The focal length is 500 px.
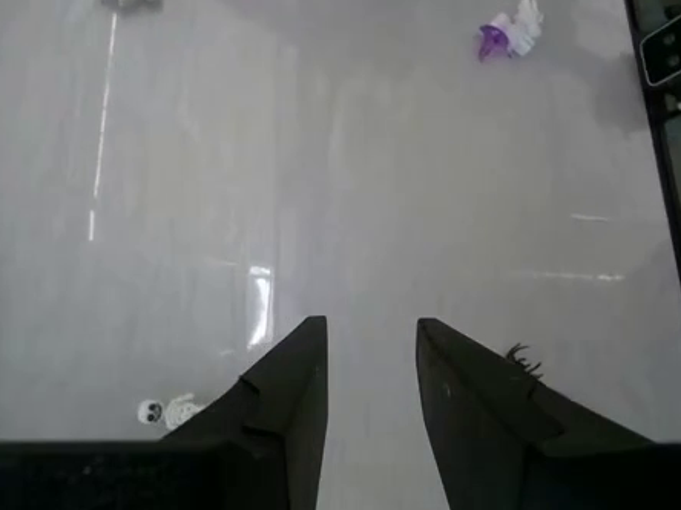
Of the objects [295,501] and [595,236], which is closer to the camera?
[295,501]

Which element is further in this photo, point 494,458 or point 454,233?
point 454,233

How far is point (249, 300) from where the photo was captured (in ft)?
0.87

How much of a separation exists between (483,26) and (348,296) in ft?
0.73

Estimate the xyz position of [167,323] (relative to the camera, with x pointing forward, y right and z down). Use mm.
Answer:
(250, -88, 35)

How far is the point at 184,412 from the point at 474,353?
0.19 m

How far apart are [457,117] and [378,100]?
0.06 metres

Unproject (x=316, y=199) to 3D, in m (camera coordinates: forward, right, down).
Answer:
(0.290, -0.014, -0.032)

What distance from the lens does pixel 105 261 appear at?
0.25 meters

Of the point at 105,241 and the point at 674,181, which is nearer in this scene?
the point at 105,241

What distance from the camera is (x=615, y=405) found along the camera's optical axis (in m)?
0.33

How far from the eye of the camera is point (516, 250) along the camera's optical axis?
0.33 meters

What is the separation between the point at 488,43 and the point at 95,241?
0.954 ft

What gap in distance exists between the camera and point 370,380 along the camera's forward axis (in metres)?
0.28

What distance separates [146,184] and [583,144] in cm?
30.3

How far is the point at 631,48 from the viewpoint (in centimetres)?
40.5

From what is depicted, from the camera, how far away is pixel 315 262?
0.28 m

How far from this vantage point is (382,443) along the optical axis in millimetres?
272

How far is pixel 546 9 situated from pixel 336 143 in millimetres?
218

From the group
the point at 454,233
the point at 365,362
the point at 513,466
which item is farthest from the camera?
the point at 454,233

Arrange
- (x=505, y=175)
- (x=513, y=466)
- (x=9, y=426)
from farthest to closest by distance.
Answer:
(x=505, y=175)
(x=9, y=426)
(x=513, y=466)

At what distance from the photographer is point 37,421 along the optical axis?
224 mm

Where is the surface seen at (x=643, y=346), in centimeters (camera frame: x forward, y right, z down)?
(34.5, 20.8, 6.3)
